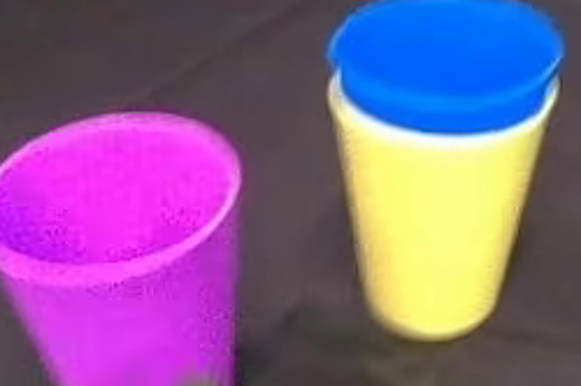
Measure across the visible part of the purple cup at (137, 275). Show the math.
Physical size ≈ 5.9 cm
Endpoints: (30, 337), (238, 218)
Apparent size = √((238 − 30)² + (337 − 218)²) = 240 px
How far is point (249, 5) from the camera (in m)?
0.487
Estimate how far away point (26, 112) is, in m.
0.406
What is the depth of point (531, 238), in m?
0.335
